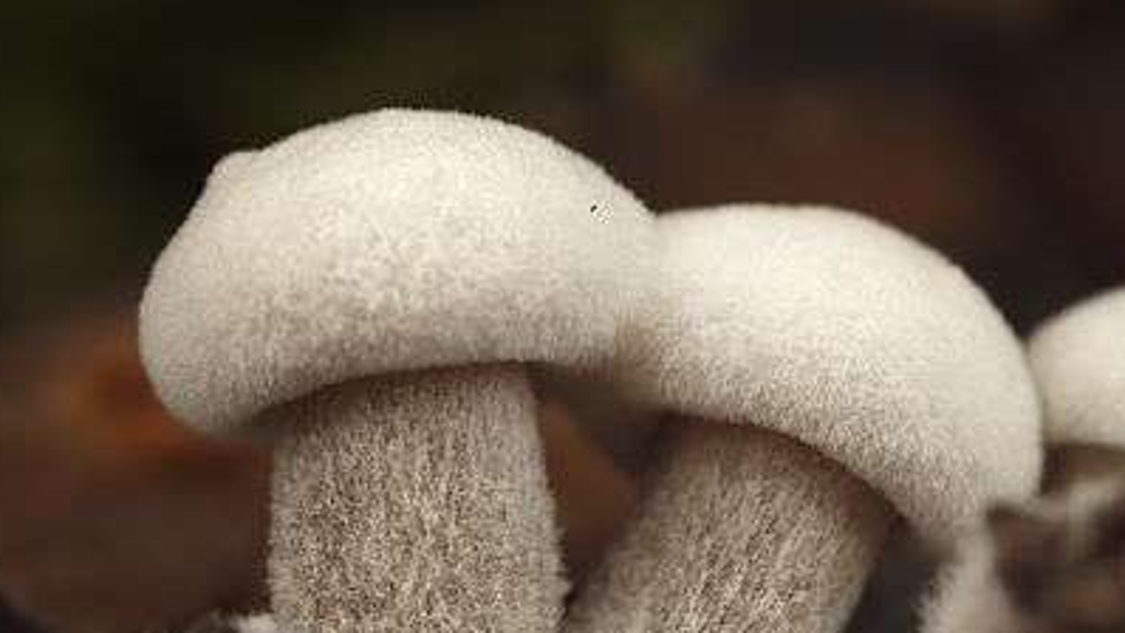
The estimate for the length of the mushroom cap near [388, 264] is 1.5 cm.
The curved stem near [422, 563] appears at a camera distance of 7.3 cm.
